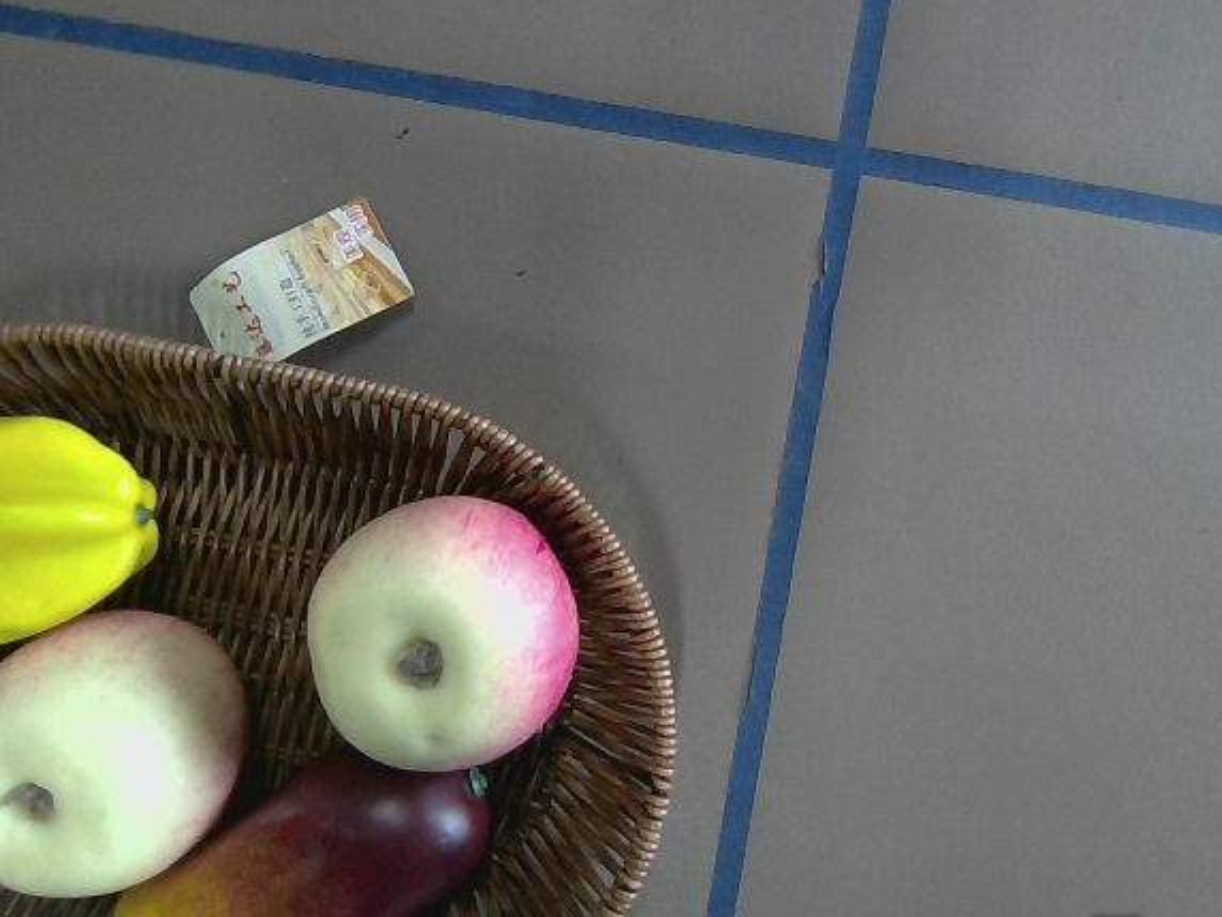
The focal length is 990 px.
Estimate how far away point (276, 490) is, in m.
0.343
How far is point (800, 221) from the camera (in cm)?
35.3
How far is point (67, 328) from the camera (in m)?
0.306
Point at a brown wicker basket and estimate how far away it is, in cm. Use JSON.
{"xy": [268, 458], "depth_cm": 34.0}
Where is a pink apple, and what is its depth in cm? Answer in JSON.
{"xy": [443, 616], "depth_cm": 27.4}
